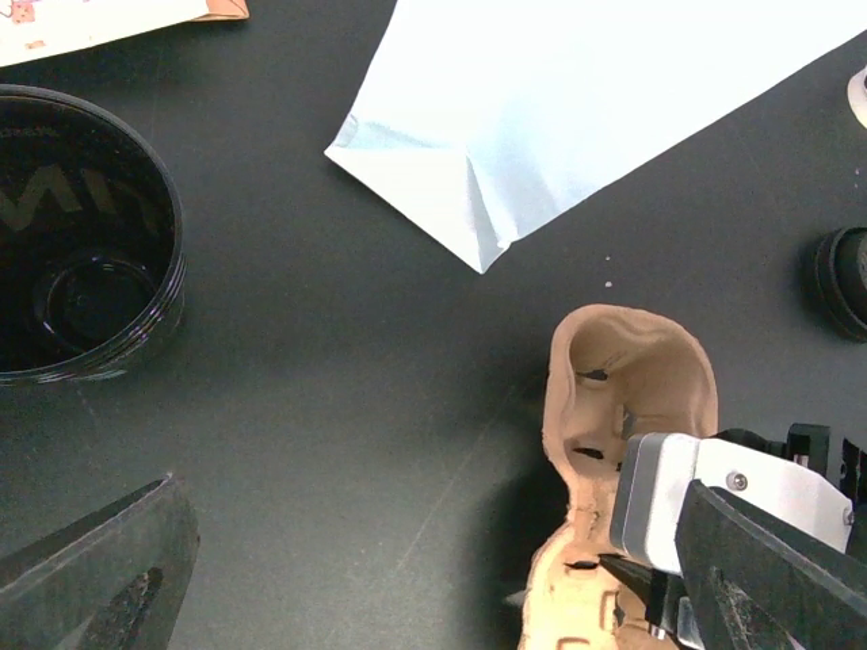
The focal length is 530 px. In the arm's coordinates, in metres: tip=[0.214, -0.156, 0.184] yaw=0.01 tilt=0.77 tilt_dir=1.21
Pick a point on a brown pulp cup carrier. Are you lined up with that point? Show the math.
Brown pulp cup carrier: pixel (630, 373)
Spot straight below the gripper: (320, 484)
Offset right in the picture ≈ 0.174 m
Offset up in the picture ≈ 0.062 m
Picture right, in the arm's axes = (cos(yaw), sin(yaw)) = (cos(0.01), sin(0.01)) = (1.000, 0.010)
Picture up, in the arm's axes = (-sin(yaw), cos(yaw)) = (-0.010, 1.000)
Move = offset right × picture right + offset up × picture up = 0.174 × (1.000, 0.010) + 0.062 × (-0.010, 1.000) = (0.173, 0.064) m
New position = tip + move = (0.214, -0.156) + (0.173, 0.064) = (0.387, -0.092) m
Distance to move = √(0.173² + 0.064²) = 0.184 m
Lined up (within 0.02 m)? 0.184 ≥ 0.02, so no
